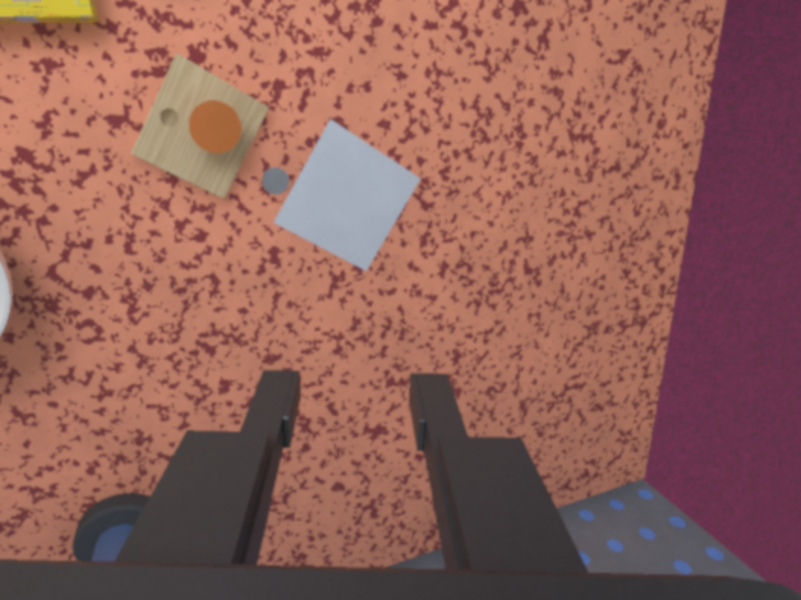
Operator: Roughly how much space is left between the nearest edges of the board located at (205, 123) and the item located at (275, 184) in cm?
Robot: 2 centimetres
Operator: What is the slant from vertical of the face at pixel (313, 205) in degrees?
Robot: 90°
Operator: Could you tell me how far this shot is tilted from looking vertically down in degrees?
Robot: 31°
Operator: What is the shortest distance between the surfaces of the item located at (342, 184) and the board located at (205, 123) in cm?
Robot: 5 centimetres
